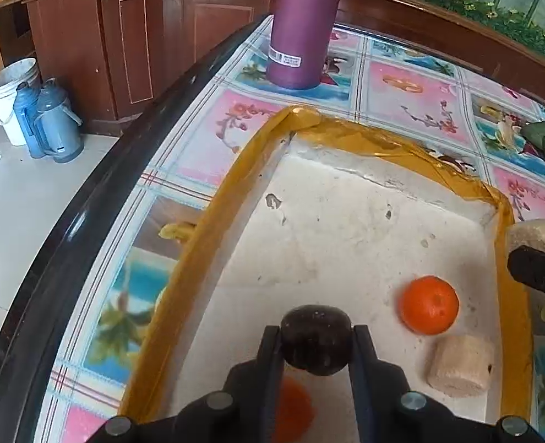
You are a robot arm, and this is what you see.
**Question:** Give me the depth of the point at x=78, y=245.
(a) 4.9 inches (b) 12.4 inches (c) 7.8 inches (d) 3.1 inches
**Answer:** (c) 7.8 inches

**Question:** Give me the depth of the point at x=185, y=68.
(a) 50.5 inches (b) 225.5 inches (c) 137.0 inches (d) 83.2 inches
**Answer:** (a) 50.5 inches

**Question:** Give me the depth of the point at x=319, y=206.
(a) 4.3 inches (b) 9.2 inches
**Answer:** (b) 9.2 inches

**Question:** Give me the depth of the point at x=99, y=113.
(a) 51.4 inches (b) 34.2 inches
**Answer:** (a) 51.4 inches

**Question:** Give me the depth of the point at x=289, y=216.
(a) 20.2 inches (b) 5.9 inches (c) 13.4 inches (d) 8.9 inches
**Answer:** (d) 8.9 inches

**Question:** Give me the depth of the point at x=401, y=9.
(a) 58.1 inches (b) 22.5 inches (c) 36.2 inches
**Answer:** (c) 36.2 inches

